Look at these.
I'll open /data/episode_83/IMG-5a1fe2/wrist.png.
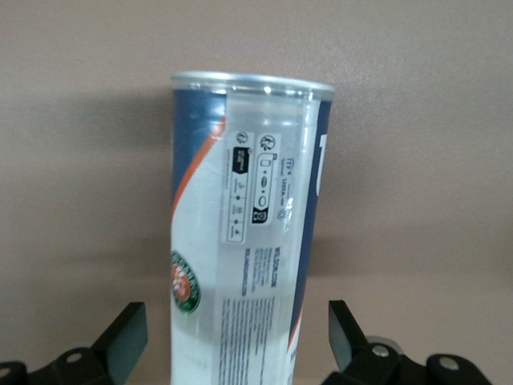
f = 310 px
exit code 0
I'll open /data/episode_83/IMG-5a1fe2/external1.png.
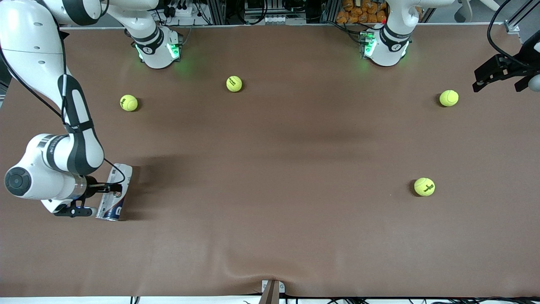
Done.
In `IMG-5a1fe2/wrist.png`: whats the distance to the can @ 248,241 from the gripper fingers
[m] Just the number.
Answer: 0.053
